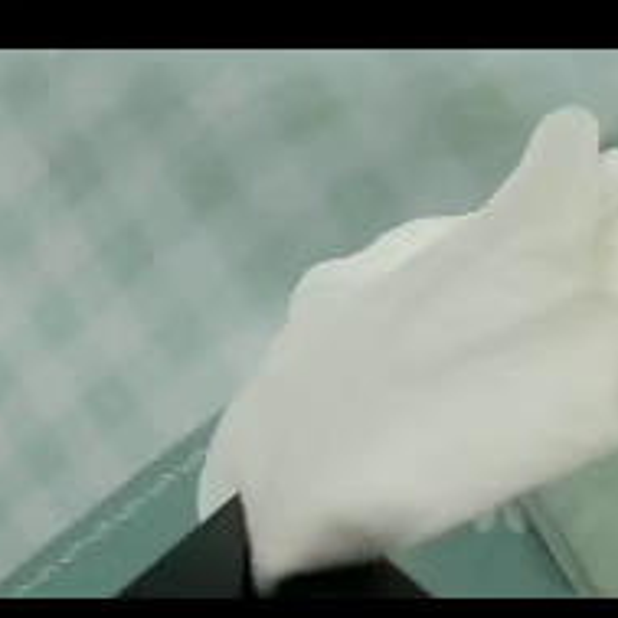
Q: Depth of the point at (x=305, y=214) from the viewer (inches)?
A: 20.3
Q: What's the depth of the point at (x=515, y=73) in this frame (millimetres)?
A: 474
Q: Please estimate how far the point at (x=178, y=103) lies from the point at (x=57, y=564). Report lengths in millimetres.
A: 385
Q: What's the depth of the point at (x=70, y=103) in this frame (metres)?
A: 0.554
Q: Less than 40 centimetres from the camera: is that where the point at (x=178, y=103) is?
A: nope
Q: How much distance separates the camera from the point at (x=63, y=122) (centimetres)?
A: 55.7
